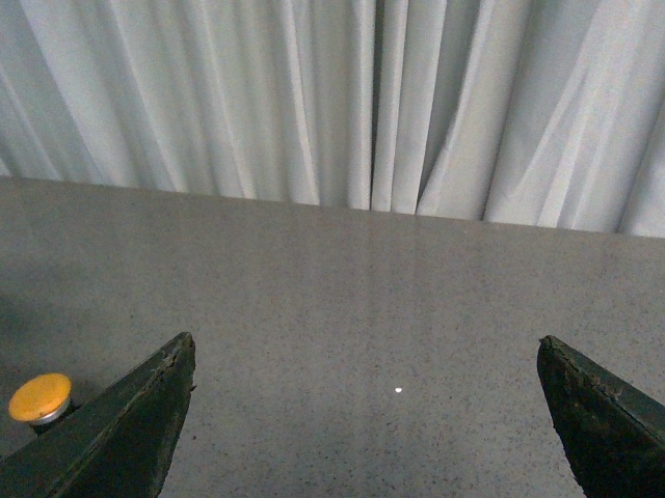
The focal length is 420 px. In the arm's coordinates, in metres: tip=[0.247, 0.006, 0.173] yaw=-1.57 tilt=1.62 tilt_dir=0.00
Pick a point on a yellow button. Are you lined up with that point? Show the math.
Yellow button: at (43, 394)
Where the gripper would land, going straight down: below the picture
Offset right in the picture ≈ -0.218 m
Offset up in the picture ≈ 0.134 m
Picture right, in the arm's axes = (cos(yaw), sin(yaw)) = (cos(-1.57), sin(-1.57)) = (0.001, -1.000)
Picture up, in the arm's axes = (-sin(yaw), cos(yaw)) = (1.000, 0.001)
Move = offset right · picture right + offset up · picture up = -0.218 · (0.001, -1.000) + 0.134 · (1.000, 0.001) = (0.134, 0.218) m
New position = tip + move = (0.247, 0.006) + (0.134, 0.218) = (0.381, 0.224) m
Length of the move = √(0.134² + 0.218²) = 0.256 m
Lined up (within 0.02 m)? 0.256 ≥ 0.02, so no
